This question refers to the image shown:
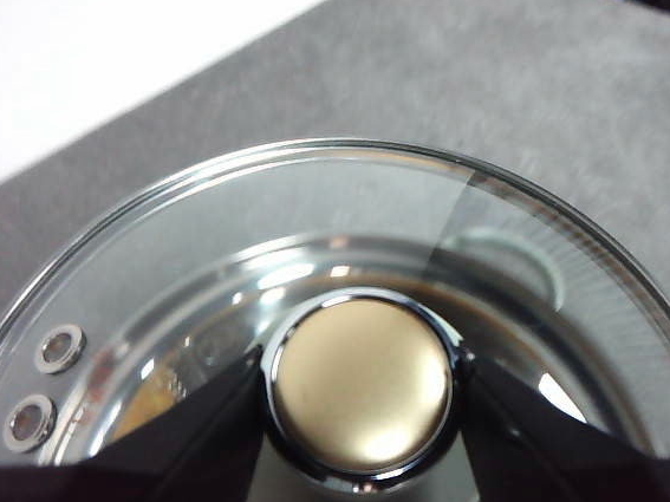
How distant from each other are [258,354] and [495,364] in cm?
5.3

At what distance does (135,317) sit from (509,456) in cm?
15.3

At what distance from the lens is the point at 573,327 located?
0.187 m

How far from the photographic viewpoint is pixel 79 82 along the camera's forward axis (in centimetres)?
51.5

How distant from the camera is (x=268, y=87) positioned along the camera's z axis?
23.17 inches

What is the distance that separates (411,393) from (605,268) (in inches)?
4.52

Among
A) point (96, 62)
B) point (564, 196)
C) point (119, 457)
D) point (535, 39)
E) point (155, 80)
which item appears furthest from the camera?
point (535, 39)

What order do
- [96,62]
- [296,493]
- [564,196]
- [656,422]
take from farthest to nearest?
[96,62] > [564,196] > [656,422] > [296,493]

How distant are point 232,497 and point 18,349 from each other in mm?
124

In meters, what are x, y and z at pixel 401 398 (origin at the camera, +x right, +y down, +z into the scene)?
(0.014, 0.031, 0.110)

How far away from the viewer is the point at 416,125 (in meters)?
0.543

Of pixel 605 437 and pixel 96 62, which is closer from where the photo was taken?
pixel 605 437

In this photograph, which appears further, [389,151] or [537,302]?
[389,151]

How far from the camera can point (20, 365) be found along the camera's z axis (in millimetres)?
185

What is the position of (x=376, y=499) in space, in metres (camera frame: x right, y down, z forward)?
(0.010, 0.058, 0.125)

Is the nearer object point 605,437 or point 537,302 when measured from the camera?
point 605,437

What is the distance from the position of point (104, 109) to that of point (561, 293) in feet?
1.647

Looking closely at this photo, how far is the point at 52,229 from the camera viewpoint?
1.542 feet

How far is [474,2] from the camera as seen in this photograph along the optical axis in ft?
2.264

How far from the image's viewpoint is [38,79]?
48.4cm

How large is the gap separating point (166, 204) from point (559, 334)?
0.158 m

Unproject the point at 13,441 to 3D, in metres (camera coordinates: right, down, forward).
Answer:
(-0.101, 0.060, 0.174)

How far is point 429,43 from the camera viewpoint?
634mm
